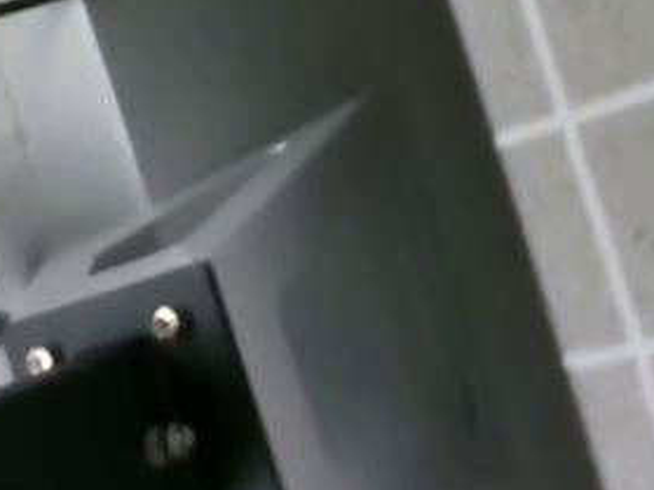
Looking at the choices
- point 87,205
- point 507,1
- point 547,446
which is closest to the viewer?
point 507,1

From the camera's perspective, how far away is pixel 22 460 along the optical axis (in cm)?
30.4

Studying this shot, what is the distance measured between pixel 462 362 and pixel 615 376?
0.241 metres

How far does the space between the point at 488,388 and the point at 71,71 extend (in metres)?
0.199

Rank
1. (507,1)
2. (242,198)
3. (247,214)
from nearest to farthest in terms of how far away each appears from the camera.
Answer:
1. (507,1)
2. (247,214)
3. (242,198)

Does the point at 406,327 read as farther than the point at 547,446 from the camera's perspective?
No

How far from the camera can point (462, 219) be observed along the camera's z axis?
0.570 meters

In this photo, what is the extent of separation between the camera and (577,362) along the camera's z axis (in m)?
0.300

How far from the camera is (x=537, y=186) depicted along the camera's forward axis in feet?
0.972

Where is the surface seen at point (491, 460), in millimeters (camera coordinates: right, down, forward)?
(63, 82, 543)

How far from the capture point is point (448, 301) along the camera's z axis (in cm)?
54.0

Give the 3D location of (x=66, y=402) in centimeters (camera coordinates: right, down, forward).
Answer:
(-5.6, 3.4, 31.7)

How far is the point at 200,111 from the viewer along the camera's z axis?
1.616 feet

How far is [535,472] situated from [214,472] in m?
0.255

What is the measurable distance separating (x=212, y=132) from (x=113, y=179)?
0.039m

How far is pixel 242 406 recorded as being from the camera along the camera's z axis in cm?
33.5

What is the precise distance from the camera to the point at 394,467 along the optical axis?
42.8cm

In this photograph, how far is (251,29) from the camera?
0.512 m

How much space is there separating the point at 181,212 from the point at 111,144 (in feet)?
0.131

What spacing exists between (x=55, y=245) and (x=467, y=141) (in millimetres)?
179

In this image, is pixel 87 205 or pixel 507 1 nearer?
pixel 507 1

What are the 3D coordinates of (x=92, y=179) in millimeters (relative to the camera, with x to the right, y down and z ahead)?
(-78, -22, 481)
